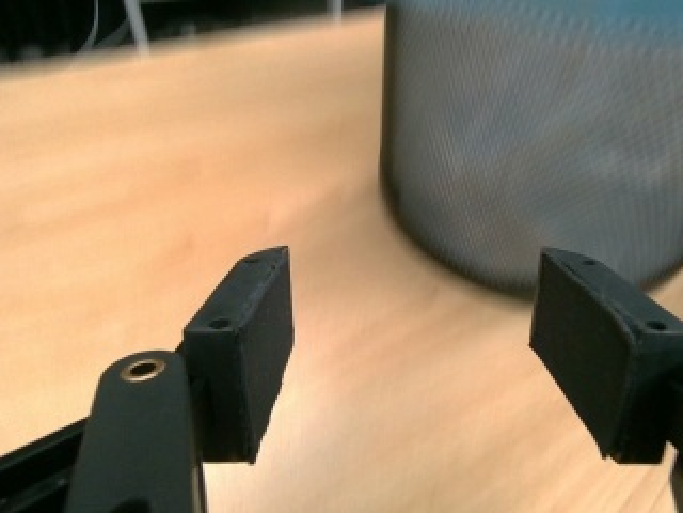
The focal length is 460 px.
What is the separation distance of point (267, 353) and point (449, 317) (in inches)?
5.93

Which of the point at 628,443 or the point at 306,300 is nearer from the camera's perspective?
the point at 628,443

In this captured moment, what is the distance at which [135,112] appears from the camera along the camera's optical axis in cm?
32.4

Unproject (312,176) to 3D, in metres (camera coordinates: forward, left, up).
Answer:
(0.285, 0.017, 0.049)

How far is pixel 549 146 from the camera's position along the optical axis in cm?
17.5

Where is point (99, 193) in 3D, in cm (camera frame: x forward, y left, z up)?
(26.6, 13.5, 3.5)

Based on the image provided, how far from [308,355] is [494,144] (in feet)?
0.388

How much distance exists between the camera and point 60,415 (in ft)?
0.593

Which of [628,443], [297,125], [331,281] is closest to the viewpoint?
[628,443]

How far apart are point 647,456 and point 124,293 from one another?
212 mm

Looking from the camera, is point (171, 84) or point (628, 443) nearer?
point (628, 443)

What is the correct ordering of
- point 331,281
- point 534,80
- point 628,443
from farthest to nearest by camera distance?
point 331,281 → point 534,80 → point 628,443

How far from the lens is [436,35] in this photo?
0.179m

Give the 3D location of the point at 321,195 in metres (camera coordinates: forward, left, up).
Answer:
(0.273, 0.011, 0.036)

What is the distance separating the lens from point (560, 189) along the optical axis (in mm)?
184

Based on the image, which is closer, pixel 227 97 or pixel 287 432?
pixel 287 432

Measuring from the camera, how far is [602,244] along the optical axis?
0.198 meters

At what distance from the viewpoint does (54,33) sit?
1.719 meters

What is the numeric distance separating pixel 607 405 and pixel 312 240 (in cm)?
18.8

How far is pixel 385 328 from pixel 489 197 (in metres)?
0.075

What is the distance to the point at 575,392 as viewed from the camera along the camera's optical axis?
83 millimetres

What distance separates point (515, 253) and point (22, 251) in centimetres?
23.7

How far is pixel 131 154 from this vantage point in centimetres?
29.2
